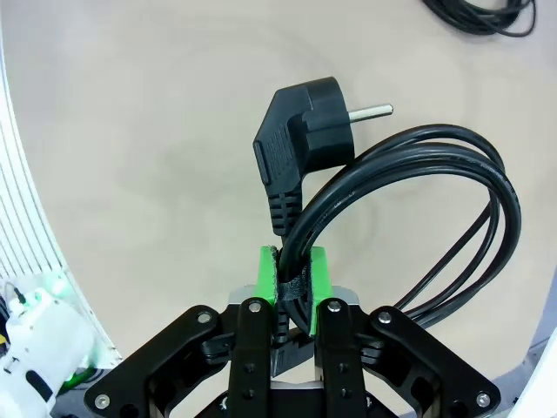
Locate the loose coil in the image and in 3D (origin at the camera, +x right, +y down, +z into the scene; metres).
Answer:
(478, 13), at (0.170, -0.172, 0.191)

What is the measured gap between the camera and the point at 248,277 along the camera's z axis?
0.29 m

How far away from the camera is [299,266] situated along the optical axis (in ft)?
0.46

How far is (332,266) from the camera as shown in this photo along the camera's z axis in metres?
0.29

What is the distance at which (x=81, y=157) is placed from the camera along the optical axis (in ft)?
0.80

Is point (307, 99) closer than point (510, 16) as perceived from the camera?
Yes

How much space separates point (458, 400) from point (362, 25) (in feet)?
0.81

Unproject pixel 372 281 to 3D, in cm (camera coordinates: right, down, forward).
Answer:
(9.2, 6.6, 30.0)

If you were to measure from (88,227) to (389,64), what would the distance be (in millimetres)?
310

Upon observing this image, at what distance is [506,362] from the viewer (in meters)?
0.38

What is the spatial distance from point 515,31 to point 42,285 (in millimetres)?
773

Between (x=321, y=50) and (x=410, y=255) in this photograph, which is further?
(x=410, y=255)

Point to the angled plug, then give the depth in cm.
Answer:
(300,144), 11.9 cm

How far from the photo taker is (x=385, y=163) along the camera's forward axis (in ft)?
0.39

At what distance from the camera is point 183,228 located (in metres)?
0.27

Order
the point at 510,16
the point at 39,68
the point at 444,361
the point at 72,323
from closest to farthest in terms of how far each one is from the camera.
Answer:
the point at 444,361 → the point at 510,16 → the point at 39,68 → the point at 72,323

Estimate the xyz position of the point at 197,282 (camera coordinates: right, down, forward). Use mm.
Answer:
(-80, 66, 295)

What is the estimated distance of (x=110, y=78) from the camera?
0.723 ft

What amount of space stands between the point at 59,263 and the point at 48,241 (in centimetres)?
4.3
